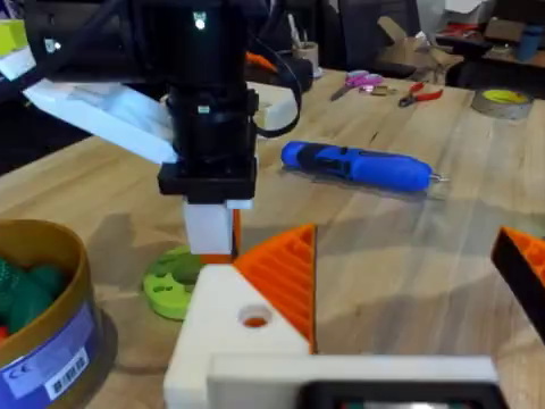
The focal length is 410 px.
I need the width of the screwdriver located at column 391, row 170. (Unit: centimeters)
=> Around 4.2 cm, I'd say.
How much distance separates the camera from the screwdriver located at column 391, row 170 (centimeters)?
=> 52.5 cm.
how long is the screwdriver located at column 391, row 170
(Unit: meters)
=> Around 0.230 m, longest side.
